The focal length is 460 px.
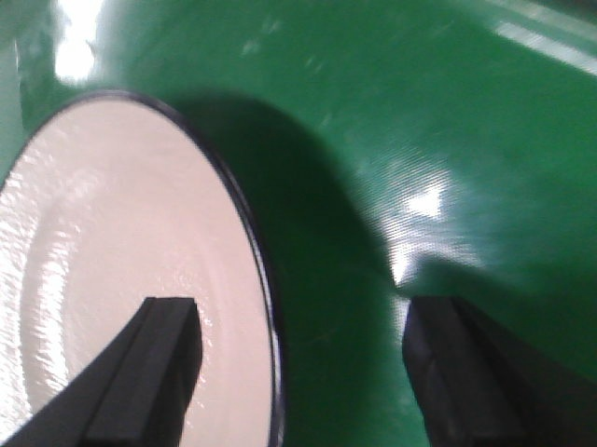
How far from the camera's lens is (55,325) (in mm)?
257

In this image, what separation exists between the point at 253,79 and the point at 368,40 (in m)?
0.058

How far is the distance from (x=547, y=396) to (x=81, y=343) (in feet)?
0.771

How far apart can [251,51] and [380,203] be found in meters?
0.095

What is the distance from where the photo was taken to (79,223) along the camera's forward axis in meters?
0.245

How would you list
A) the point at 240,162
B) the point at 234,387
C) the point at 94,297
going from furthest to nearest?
the point at 94,297, the point at 240,162, the point at 234,387

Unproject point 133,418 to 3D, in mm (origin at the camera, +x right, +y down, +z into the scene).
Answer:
(-25, 32, 70)

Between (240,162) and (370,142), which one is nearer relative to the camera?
(370,142)

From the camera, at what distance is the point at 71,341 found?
0.818ft

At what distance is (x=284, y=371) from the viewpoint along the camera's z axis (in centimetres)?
13.6

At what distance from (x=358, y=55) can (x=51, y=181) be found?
0.173 m

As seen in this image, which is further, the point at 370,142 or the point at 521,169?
the point at 370,142

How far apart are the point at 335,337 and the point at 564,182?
9.4 cm

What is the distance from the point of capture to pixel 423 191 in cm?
15.9

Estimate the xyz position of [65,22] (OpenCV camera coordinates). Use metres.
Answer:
(-0.150, -0.120, 0.302)

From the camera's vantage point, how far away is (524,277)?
137 millimetres

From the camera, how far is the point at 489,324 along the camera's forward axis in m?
0.094

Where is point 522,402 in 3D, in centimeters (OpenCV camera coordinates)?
(3.4, 2.9, 6.9)

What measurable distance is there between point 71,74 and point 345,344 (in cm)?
24.3

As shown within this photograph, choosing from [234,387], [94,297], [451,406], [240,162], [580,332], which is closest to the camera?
[451,406]

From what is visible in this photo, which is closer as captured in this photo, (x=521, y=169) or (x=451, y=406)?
(x=451, y=406)

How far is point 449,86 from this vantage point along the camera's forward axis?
155mm

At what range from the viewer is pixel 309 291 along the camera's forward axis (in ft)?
0.605
